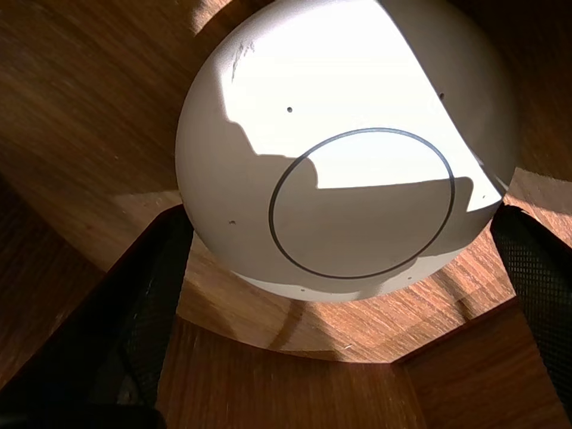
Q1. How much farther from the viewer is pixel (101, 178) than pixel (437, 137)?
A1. about 5.8 cm

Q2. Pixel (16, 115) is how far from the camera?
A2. about 12.5 cm

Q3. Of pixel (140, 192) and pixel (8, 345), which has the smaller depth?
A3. pixel (8, 345)

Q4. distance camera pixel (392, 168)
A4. about 8.5 cm

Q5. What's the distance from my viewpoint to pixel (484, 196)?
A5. about 9.3 cm

